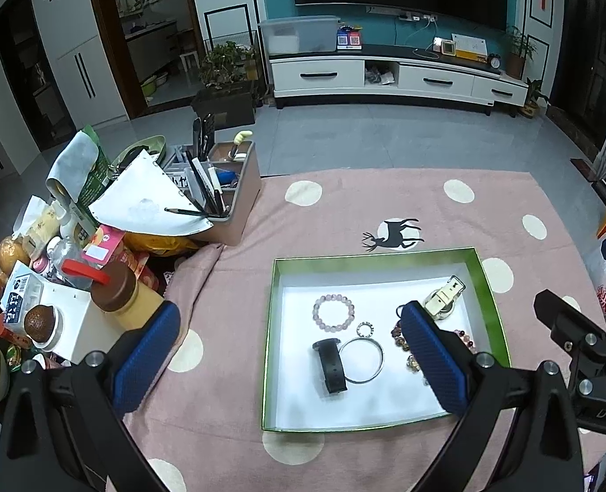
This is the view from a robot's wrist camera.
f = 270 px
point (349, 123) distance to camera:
5.0 feet
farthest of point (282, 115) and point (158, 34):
Point (158, 34)
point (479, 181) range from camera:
1.7 feet
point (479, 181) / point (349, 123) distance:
3.9 feet
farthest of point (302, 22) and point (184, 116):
Point (184, 116)
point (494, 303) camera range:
0.9 feet
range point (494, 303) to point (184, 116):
7.3 feet
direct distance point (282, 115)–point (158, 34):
7.7 feet
